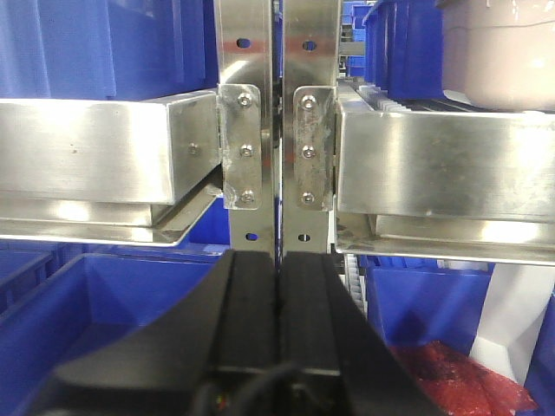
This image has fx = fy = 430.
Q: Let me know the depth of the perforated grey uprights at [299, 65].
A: The camera sees the perforated grey uprights at [299, 65] at a depth of 14.2 in.
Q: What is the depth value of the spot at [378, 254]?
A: In camera coordinates, the spot at [378, 254] has a depth of 13.3 in.
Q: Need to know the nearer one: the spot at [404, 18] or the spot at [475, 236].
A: Between the spot at [404, 18] and the spot at [475, 236], the lens is nearest to the spot at [475, 236].
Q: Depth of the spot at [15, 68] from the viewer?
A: The spot at [15, 68] sits 12.8 in from the camera.
